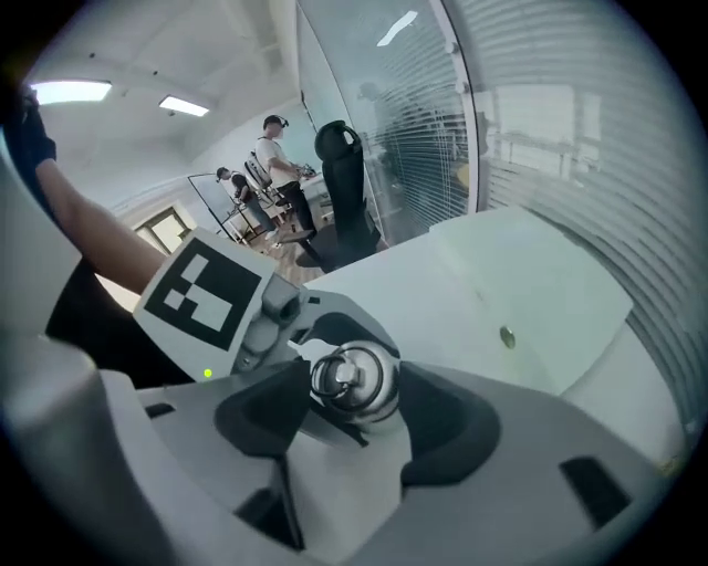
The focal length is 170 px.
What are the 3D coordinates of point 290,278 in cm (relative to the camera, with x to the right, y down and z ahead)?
(-71.9, -3.5, 181.8)

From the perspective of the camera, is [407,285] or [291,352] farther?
[407,285]

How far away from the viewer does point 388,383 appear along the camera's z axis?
0.289ft

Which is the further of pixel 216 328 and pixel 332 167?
pixel 332 167

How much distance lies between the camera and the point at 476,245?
0.803 ft

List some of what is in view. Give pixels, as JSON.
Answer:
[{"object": "metal ring", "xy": [337, 377]}]

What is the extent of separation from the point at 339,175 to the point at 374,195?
0.703 metres

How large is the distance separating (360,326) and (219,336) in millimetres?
115

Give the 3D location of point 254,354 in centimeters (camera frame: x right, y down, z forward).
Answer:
(-6.4, 4.7, 9.3)

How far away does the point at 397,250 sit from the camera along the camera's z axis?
0.375 m

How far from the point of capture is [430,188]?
62.4 cm

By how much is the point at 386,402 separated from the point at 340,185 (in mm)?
870

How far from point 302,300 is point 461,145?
1.898ft

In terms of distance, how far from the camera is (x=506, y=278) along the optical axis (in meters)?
0.185

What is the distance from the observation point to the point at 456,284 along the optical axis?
0.263m

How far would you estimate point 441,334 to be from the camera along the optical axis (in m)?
0.219

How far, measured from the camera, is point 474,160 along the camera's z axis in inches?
12.89

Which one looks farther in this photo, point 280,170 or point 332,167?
point 280,170
